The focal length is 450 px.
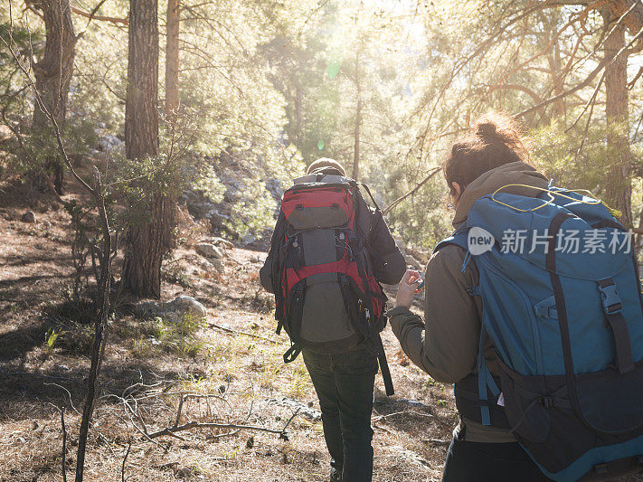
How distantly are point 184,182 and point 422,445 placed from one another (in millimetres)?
3793

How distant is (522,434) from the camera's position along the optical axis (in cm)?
119

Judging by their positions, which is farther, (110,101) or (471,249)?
(110,101)

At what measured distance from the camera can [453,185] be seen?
166 centimetres

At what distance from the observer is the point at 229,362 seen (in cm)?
476

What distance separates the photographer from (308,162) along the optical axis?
67.4ft

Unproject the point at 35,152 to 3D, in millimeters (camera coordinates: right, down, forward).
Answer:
(-4152, -1287, 6387)

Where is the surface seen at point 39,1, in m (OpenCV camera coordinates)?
(-4.20, -3.57, 6.55)

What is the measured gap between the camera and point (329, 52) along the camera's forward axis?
20790 millimetres

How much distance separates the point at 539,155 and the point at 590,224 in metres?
3.43

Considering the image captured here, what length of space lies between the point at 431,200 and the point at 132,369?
1249 cm

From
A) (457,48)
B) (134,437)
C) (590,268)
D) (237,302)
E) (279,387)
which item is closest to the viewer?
(590,268)

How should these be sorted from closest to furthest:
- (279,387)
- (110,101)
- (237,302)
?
(279,387)
(237,302)
(110,101)

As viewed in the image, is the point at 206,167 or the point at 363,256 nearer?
the point at 363,256

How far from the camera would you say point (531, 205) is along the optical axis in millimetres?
1305

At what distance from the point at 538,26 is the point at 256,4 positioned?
4991 millimetres

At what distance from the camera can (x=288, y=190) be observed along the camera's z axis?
2269 millimetres

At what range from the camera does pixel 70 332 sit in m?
4.50

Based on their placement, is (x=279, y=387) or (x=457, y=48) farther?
(x=457, y=48)

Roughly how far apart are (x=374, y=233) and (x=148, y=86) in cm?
501

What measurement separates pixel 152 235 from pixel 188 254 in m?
3.30

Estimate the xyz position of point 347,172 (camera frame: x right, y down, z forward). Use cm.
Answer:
(132, -350, 2293)

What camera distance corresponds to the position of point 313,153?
869 inches
